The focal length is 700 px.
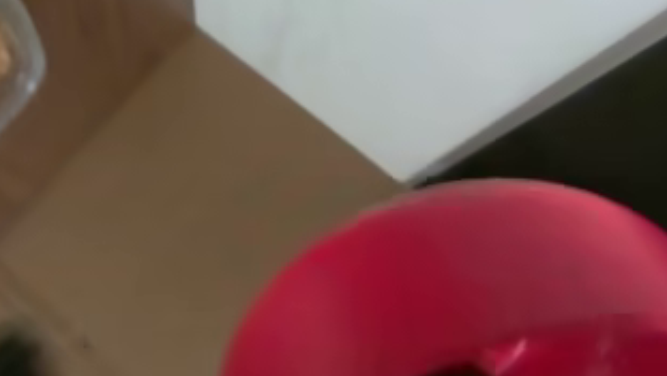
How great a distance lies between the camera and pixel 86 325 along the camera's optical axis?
843mm

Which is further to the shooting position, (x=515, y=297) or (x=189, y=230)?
(x=189, y=230)

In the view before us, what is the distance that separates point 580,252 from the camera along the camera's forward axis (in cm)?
7.9

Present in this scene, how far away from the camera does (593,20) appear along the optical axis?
450mm

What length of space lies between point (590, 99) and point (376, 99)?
23.9cm

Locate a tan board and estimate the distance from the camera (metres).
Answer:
(157, 224), 0.871 metres

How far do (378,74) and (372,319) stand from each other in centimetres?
63.4

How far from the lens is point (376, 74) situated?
699 mm

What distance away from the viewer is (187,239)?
0.875 meters

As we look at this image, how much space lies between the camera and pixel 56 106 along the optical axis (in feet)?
2.336

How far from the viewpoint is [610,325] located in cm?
7.3

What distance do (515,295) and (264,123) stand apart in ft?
2.826

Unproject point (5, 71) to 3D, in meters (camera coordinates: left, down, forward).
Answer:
(0.222, -0.078, 0.441)

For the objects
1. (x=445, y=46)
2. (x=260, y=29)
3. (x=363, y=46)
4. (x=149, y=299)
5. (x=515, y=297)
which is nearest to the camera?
(x=515, y=297)

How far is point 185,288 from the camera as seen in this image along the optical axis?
2.842 feet

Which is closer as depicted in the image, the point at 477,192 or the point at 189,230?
the point at 477,192

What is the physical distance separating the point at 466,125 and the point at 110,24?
369 millimetres

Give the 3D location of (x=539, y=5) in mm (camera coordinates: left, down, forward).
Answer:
(-132, -119, 467)
